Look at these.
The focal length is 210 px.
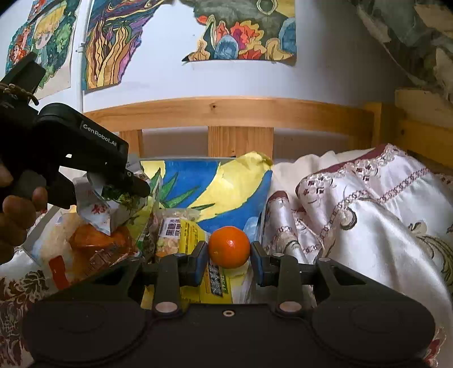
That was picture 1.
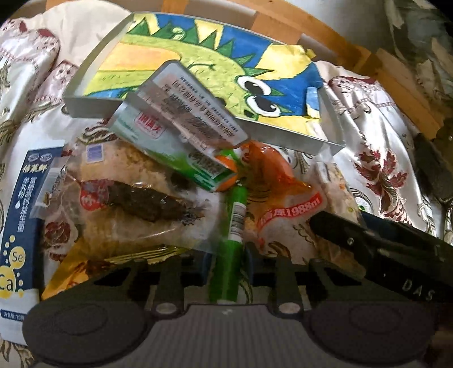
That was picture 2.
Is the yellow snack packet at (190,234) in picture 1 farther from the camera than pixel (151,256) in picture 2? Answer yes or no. Yes.
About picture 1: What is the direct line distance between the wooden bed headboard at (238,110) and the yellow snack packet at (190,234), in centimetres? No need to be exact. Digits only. 24
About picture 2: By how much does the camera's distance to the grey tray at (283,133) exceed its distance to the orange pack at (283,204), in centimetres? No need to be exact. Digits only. 6
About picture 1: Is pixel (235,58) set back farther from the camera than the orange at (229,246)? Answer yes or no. Yes.
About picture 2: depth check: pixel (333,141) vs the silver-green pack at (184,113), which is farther pixel (333,141)
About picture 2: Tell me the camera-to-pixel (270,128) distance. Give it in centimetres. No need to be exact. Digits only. 21
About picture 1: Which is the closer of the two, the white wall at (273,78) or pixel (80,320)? pixel (80,320)
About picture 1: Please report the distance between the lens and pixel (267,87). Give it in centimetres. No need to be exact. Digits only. 38
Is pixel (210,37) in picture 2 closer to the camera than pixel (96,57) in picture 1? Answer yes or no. Yes.
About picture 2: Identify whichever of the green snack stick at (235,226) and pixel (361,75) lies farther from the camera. pixel (361,75)
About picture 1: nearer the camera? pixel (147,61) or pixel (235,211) pixel (235,211)
